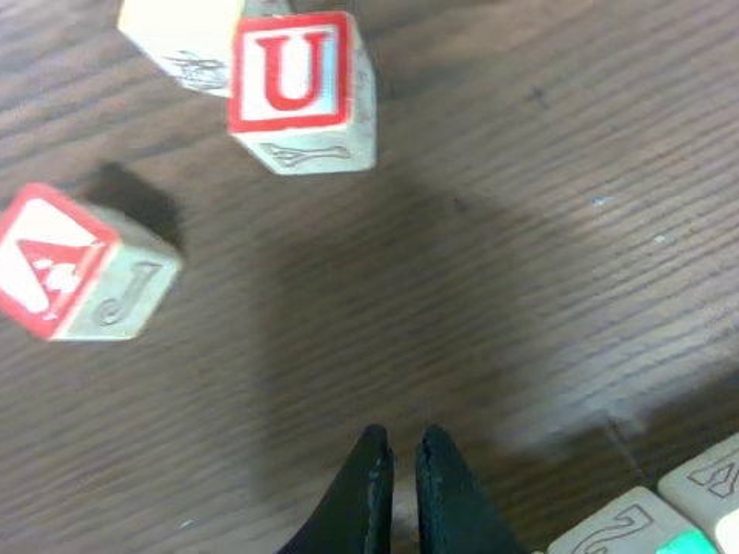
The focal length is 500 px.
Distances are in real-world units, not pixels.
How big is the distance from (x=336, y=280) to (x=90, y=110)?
9.8 centimetres

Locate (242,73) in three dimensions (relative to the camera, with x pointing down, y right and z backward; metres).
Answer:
(-0.048, -0.030, -0.120)

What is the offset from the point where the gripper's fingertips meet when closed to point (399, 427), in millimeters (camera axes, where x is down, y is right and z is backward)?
(6, 3, -38)

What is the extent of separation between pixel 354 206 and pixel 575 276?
0.208ft

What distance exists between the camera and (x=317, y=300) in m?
0.14

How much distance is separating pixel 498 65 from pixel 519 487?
0.380 feet

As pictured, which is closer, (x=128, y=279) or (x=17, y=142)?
(x=128, y=279)

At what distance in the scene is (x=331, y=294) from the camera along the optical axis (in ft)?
0.46

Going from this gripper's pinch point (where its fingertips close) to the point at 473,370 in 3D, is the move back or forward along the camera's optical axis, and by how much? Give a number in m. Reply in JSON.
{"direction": "forward", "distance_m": 0.037}

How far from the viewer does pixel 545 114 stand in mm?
137

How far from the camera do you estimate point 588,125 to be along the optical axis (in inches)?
5.29

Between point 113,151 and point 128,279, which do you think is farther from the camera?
point 113,151

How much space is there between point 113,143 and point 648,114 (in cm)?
15.9

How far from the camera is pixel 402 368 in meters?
0.14

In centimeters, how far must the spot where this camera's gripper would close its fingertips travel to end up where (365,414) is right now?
4.1

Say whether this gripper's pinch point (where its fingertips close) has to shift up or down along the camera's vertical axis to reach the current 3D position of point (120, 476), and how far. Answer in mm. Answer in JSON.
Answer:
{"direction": "down", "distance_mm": 23}

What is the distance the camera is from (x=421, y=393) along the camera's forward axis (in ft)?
0.44

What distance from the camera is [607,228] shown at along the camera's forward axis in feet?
0.43

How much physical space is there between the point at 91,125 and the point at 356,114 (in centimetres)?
9.4

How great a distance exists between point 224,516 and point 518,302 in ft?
0.33

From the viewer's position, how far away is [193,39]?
12.6cm

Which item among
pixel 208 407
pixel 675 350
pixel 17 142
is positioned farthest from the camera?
pixel 17 142

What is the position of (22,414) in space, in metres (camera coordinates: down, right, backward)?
(0.041, -0.103, -0.154)

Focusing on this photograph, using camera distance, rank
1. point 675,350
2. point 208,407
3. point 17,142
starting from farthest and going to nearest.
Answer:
point 17,142
point 208,407
point 675,350

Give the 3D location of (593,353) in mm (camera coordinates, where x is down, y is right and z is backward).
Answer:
(20, 58, -127)

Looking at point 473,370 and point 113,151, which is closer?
point 473,370

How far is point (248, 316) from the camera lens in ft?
0.47
